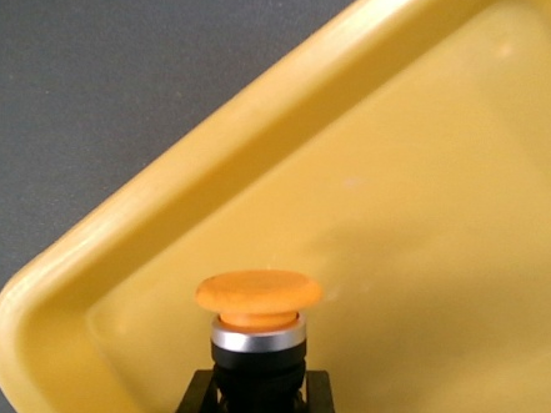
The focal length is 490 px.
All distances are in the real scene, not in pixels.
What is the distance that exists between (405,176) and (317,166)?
33 millimetres

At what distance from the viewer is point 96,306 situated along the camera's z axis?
8.07 inches

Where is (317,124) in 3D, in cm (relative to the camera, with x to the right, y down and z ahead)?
(1.5, -3.0, 17.8)

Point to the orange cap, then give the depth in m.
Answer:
(258, 292), 0.137 m

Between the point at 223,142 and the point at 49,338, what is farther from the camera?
the point at 49,338

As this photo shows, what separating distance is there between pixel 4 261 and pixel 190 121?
0.352 ft

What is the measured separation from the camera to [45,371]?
0.185m

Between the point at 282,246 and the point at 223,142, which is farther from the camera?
the point at 282,246

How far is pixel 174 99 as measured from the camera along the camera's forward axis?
0.196 m

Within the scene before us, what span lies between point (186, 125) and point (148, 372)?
107mm

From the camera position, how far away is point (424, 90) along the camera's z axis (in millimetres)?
178

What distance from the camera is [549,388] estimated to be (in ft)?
0.595

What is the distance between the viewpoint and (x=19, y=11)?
203 mm

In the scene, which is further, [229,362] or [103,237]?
[103,237]

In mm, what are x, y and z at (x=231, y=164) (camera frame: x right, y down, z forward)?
(-15, -14, 168)

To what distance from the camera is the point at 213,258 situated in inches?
7.75

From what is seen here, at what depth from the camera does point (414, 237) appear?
18.4cm

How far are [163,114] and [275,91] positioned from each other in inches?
2.40
